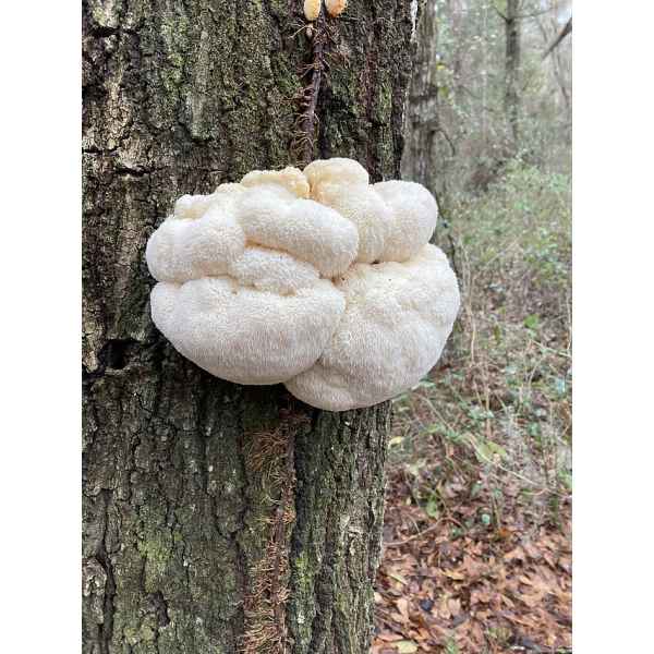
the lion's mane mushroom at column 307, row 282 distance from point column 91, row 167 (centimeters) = 20.9
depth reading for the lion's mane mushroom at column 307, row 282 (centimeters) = 55.7
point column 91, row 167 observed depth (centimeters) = 60.3
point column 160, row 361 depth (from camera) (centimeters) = 61.4
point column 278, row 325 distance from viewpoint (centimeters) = 54.5
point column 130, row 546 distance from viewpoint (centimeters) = 62.6
